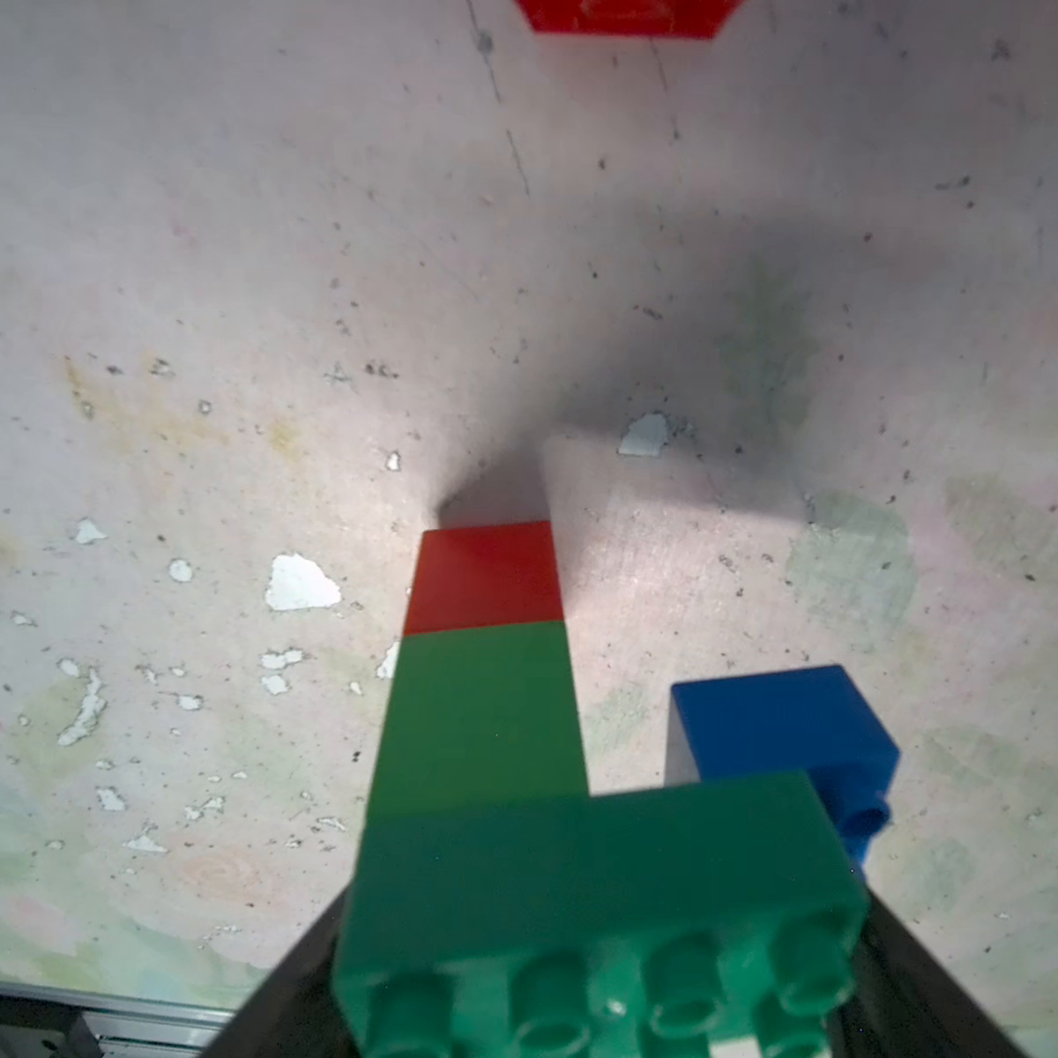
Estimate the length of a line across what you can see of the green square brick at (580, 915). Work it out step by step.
Real size: about 5.7 cm
Edges: (346, 915), (864, 915)
Size in pixels = 864 - 346 = 518 px
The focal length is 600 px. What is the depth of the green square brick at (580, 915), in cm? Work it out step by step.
Depth = focal length * real size / size in pixels = 600 * 5.7 / 518 = 6.6 cm
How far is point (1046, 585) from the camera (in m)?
0.16
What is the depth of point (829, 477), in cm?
14.4
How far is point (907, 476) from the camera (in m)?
0.14
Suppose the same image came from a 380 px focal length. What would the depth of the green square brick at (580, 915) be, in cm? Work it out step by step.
Depth = focal length * real size / size in pixels = 380 * 5.7 / 518 = 4.2 cm
